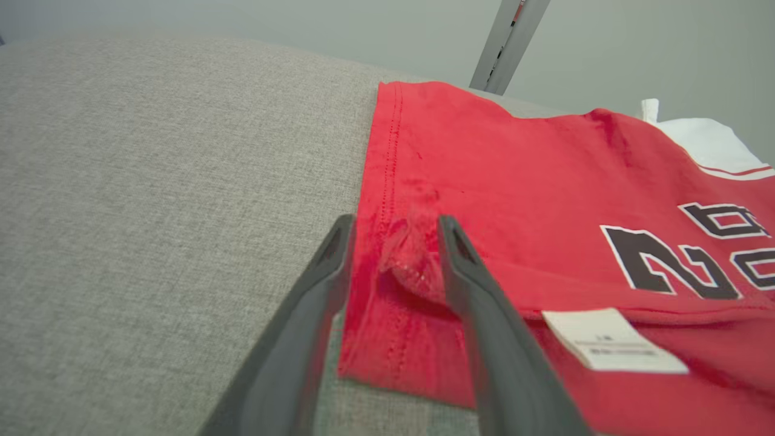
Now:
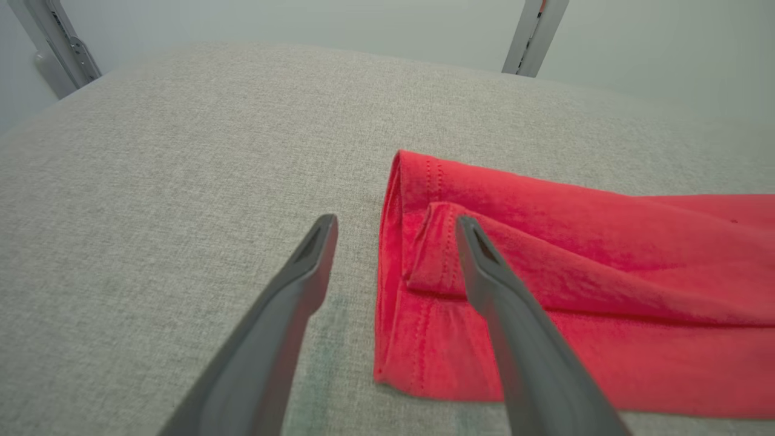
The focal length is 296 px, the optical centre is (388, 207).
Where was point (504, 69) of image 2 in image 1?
[472, 80]
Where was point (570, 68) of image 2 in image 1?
[539, 84]
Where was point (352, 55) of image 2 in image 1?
[291, 56]
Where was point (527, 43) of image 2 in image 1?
[497, 55]
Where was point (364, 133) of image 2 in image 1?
[278, 173]
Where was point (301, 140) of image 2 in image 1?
[182, 182]
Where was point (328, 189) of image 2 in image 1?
[202, 271]
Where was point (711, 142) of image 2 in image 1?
hidden
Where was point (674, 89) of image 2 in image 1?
[640, 113]
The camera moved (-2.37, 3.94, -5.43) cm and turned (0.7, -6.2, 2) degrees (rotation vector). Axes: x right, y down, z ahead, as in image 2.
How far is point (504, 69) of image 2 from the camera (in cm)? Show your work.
Same point in image 1: (472, 80)
Lens distortion: small
With the camera's turn undone = (472, 80) rotated by (-0.7, 6.2, -2) degrees = (503, 76)
Parallax in y = 76 − 69 = 7 px, too small to triangulate
Estimated depth ≈ 60.3 cm
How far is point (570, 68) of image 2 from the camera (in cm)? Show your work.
Same point in image 1: (539, 84)
Lens distortion: small
With the camera's turn undone = (539, 84) rotated by (-0.7, 6.2, -2) degrees = (576, 74)
Parallax in x = 576 − 570 = 6 px, too small to triangulate
Estimated depth ≈ 59.0 cm
